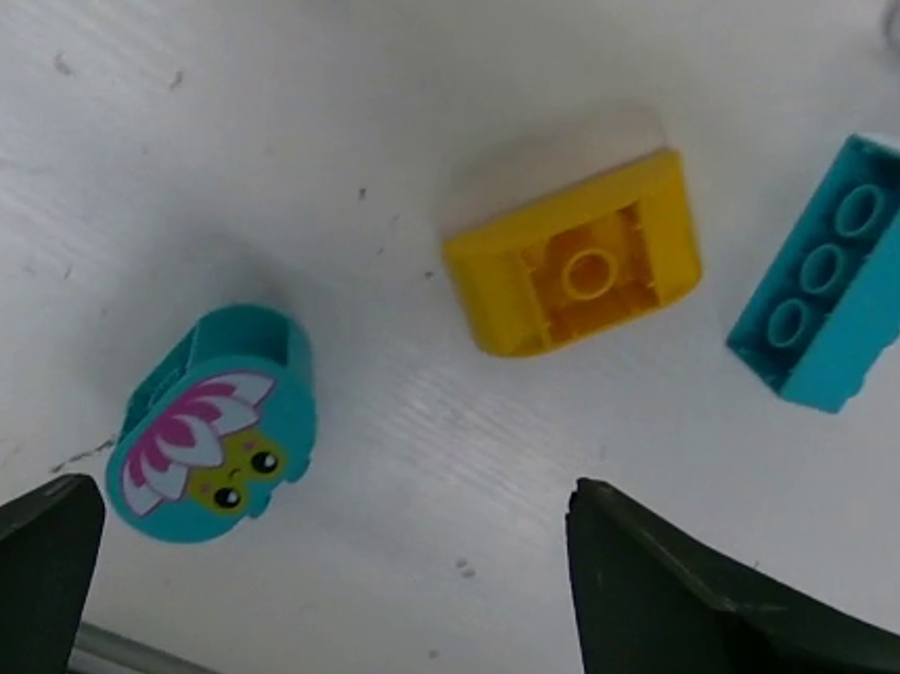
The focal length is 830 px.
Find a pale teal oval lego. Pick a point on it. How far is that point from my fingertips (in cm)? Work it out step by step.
Where the fingertips would meet: at (315, 497), depth: about 14.9 cm
Pale teal oval lego: at (235, 382), depth: about 19.8 cm
Ahead = object depth - fingertip depth = 19.8 - 14.9 = 4.9 cm
Right of the fingertips: about -2.1 cm
Down from the fingertips: about -2.2 cm
Straight-line distance = sqrt(ahead^2 + right^2 + down^2) = sqrt(4.9^2 + (-2.1)^2 + (-2.2)^2) = 5.8 cm
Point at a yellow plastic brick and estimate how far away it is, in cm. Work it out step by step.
Position in the image: (597, 252)
Edges: (465, 307), (690, 217)
Size in the image = sqrt((690 - 465)^2 + (307 - 217)^2) = 242 px
True size: about 5.8 cm
Distance = focal length * true size / size in the image = 830 * 5.8 / 242 = 19.9 cm
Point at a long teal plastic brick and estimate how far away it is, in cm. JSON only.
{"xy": [873, 241], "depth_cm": 19.2}
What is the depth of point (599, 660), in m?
0.12
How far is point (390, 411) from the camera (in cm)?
24.1
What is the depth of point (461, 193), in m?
0.21
